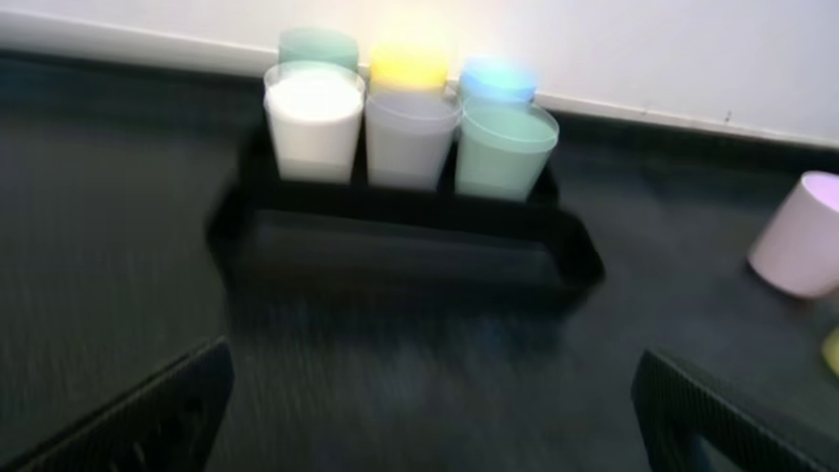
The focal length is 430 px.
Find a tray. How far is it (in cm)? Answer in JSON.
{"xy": [407, 249], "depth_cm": 33.0}
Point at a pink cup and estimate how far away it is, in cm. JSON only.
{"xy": [800, 236], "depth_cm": 34.6}
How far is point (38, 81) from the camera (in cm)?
41.9
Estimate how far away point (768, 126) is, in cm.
48.2
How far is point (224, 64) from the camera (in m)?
0.44
